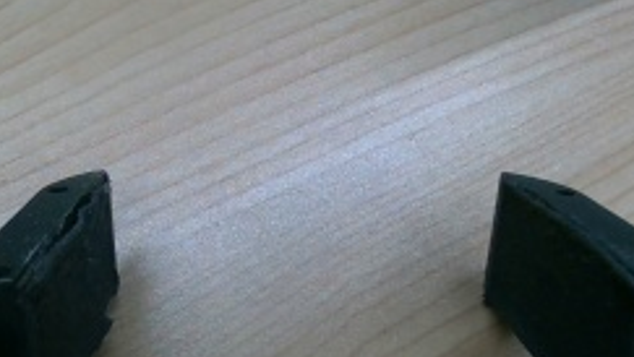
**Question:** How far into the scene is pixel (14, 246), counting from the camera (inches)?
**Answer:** Around 2.6 inches.

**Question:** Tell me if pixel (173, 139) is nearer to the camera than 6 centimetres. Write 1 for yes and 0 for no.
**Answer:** 0

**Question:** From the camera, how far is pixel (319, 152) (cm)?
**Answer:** Around 12.1 centimetres.

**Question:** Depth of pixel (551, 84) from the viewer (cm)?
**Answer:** It's about 13.6 centimetres away.

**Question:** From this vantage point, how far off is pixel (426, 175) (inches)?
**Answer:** I'd estimate 4.8 inches.

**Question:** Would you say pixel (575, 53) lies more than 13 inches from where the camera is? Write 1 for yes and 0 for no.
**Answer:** 0

